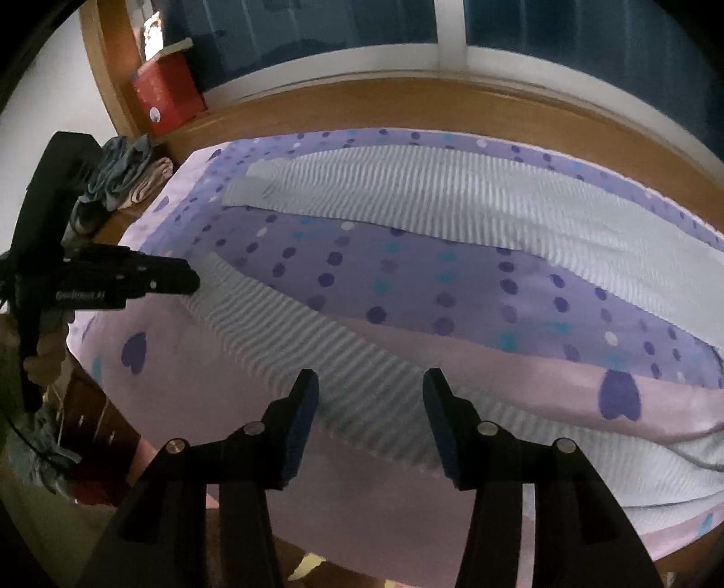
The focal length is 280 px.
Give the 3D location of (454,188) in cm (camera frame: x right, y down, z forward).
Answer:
(8.2, -10.8, 23.0)

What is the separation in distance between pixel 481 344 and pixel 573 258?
0.115 metres

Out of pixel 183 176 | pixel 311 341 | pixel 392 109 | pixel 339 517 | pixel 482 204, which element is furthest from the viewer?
pixel 183 176

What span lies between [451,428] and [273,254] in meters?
0.194

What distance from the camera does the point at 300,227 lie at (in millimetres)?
235

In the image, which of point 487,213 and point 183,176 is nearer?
point 487,213

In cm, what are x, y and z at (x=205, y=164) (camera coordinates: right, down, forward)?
(-27.2, -24.2, 37.2)

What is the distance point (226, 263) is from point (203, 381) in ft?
0.359

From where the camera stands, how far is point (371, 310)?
6.93 inches

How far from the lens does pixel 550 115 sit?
0.217m

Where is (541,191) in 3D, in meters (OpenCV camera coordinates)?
(0.174, -0.113, 0.217)

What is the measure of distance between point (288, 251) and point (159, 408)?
16.6cm

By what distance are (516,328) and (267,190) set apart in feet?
0.920

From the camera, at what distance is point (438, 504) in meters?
0.107

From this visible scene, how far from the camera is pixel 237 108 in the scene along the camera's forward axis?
34.7 cm

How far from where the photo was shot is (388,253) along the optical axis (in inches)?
7.92

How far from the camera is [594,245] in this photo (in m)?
0.174

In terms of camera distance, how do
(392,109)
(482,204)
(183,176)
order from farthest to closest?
(183,176), (392,109), (482,204)

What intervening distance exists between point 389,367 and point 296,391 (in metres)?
0.062

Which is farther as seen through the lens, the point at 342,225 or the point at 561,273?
the point at 342,225

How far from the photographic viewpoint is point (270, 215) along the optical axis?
255 mm

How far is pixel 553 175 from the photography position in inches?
9.03

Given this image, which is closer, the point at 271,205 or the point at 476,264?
the point at 476,264
